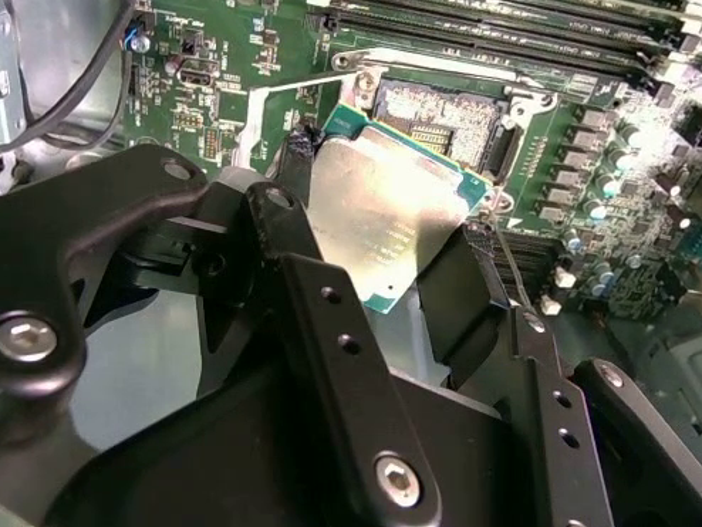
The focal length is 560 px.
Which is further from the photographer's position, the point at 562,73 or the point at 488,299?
the point at 562,73

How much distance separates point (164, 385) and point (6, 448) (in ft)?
0.59

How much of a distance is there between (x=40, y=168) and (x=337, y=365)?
0.28 metres

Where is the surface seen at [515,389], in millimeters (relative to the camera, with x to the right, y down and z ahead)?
(29, 22, 100)

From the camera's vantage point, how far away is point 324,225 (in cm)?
14.7

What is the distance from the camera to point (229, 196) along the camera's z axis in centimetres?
11.7

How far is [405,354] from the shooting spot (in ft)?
0.92

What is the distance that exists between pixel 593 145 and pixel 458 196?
0.508 feet

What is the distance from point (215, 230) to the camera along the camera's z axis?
10.7cm

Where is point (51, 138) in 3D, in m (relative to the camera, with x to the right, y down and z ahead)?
(-0.149, -0.062, 0.273)

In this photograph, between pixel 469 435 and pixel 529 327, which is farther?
pixel 529 327

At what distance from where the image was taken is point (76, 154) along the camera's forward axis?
28.5cm

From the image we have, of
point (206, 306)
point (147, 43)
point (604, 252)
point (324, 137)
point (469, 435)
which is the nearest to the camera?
point (469, 435)

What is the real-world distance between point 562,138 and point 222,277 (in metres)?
0.21

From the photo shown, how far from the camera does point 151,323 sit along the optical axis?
10.30 inches

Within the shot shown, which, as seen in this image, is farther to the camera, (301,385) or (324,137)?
(324,137)

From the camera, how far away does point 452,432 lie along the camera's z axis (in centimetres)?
8.7

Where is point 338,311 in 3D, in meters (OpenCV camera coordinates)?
(-0.002, 0.007, 0.086)

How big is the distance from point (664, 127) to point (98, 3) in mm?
261

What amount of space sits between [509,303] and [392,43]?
0.15 meters

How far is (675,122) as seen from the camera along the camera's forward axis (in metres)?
0.26

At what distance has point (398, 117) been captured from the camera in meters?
0.26

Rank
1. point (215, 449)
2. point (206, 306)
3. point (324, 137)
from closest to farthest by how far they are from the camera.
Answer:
point (215, 449) → point (206, 306) → point (324, 137)
